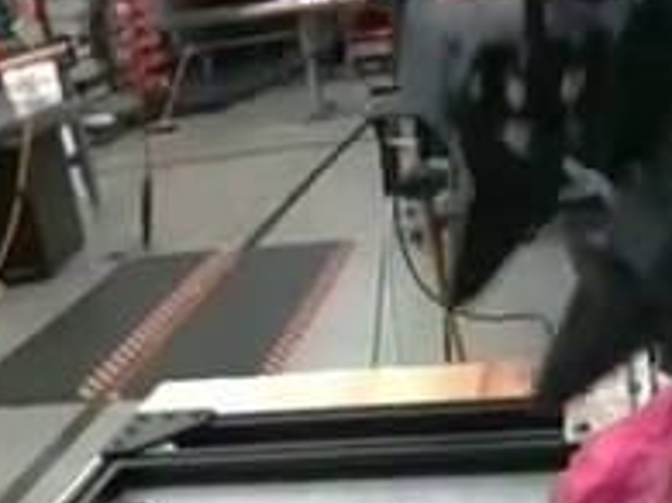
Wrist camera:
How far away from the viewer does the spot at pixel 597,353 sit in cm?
37.7cm

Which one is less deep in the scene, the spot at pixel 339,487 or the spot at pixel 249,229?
the spot at pixel 339,487

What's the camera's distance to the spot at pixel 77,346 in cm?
353.6cm

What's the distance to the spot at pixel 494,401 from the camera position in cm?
71.1cm

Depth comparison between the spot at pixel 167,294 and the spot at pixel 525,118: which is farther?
the spot at pixel 167,294

